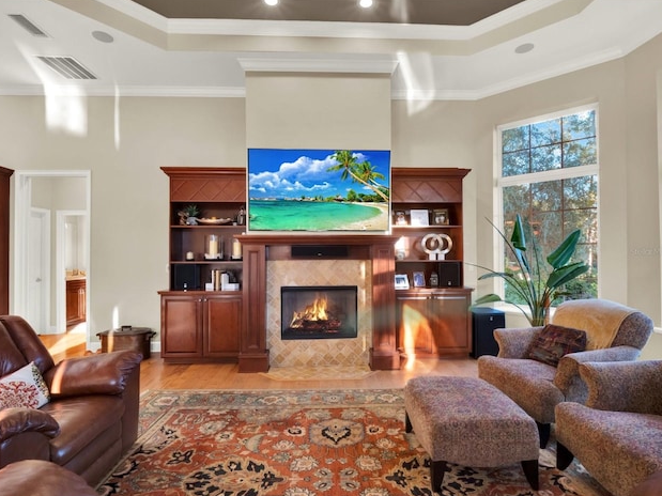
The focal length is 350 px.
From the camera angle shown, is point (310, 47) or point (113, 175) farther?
point (113, 175)

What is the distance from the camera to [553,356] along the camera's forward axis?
9.31 feet

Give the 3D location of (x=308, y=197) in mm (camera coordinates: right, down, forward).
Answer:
(-279, -629, 4309)

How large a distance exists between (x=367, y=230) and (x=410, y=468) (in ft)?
8.92

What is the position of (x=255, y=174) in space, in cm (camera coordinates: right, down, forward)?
(-93, -90, 426)

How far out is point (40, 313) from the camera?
6.09 meters

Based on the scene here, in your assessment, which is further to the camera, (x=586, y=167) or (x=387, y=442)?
(x=586, y=167)

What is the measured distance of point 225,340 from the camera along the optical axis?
14.6 ft

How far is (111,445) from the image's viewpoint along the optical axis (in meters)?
2.17

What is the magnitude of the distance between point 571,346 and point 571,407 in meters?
0.90

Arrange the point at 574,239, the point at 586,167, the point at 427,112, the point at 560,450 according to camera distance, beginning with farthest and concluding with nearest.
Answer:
the point at 427,112, the point at 586,167, the point at 574,239, the point at 560,450

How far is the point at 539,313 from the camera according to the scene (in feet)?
12.4

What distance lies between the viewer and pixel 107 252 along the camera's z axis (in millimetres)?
4916

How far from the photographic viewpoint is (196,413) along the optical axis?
300cm

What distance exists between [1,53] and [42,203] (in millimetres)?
2676

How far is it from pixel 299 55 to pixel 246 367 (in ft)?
12.3

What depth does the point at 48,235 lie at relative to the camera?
6.17 m

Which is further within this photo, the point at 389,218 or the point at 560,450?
the point at 389,218

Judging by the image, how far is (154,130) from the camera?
196 inches

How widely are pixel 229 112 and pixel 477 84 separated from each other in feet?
11.7

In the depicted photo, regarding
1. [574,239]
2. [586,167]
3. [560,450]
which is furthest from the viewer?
[586,167]

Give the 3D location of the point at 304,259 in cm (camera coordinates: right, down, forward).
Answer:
(-34, 14, 441)

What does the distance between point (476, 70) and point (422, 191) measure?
5.55ft
